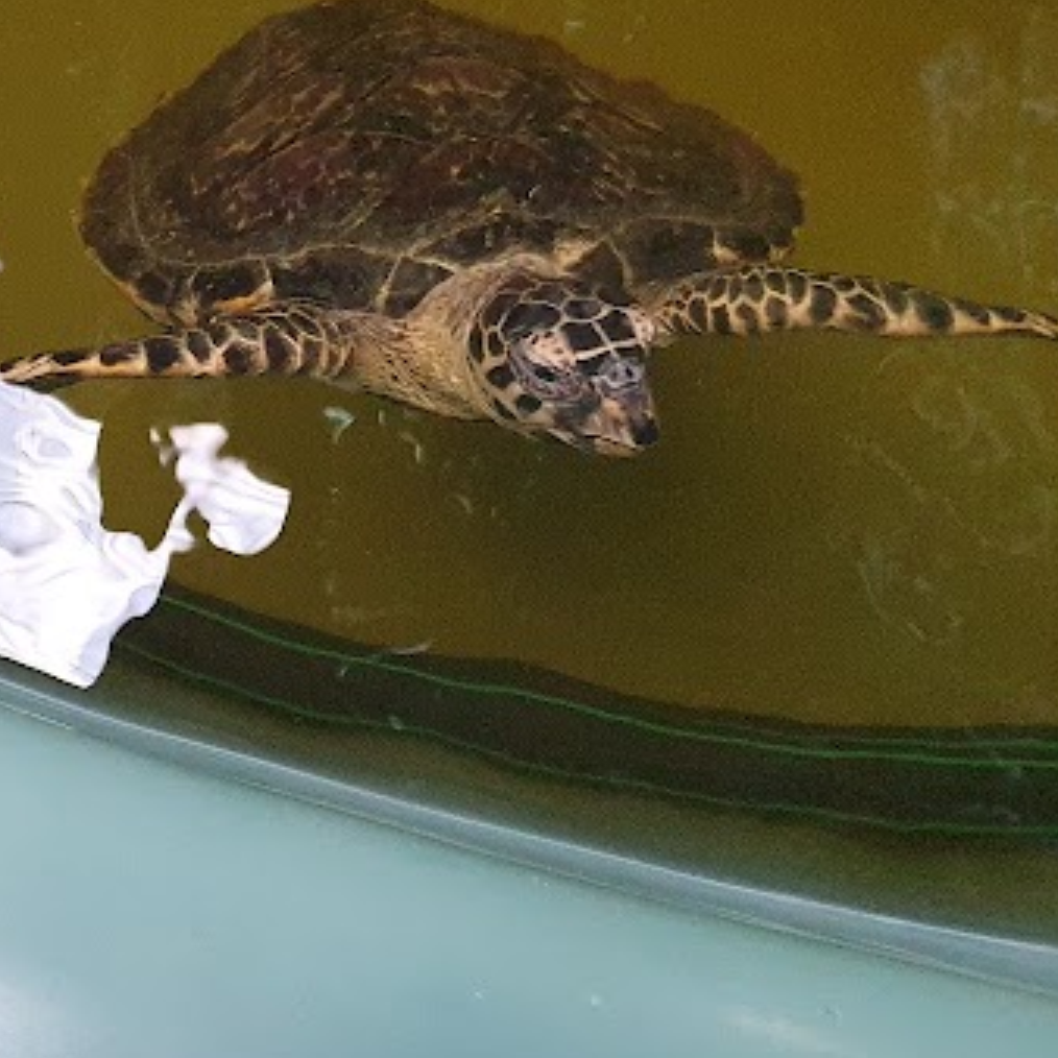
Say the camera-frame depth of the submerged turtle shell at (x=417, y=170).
Approx. 129.0 cm
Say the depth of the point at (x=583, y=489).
Approx. 129.9 cm
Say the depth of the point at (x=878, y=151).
Approx. 137.9 cm
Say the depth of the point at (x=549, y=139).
Approx. 129.0 cm
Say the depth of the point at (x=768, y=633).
Approx. 123.4 cm
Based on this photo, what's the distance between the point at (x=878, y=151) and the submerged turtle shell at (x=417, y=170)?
Approx. 27.5 cm
